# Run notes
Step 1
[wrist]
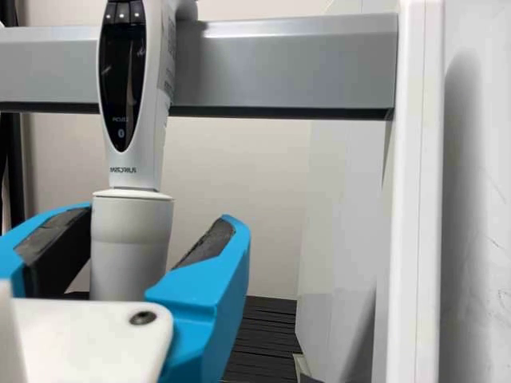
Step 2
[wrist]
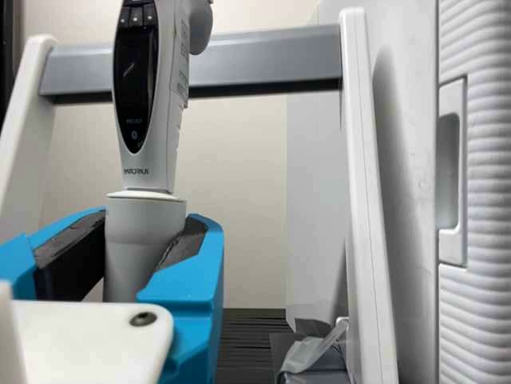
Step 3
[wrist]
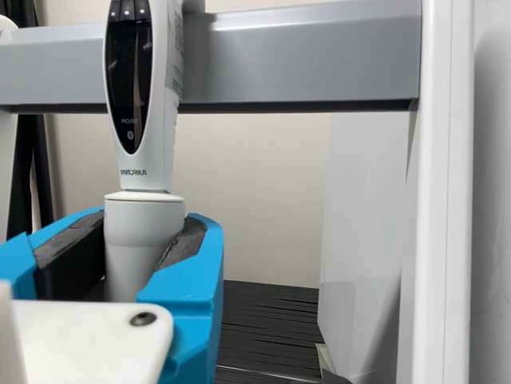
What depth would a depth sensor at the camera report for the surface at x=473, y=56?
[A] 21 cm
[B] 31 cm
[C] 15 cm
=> [C]
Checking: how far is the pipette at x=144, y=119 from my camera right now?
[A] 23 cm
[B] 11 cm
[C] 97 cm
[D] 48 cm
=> [B]
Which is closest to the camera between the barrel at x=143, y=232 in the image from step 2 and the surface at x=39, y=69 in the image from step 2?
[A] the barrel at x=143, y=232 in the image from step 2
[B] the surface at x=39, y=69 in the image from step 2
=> [A]
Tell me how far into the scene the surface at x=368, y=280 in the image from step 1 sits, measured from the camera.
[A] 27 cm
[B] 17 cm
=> [A]
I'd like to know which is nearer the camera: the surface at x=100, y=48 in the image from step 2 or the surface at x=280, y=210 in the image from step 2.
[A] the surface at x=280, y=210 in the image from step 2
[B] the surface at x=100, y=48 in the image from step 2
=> [B]
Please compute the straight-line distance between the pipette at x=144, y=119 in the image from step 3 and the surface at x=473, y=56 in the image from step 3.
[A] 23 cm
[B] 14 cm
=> [B]
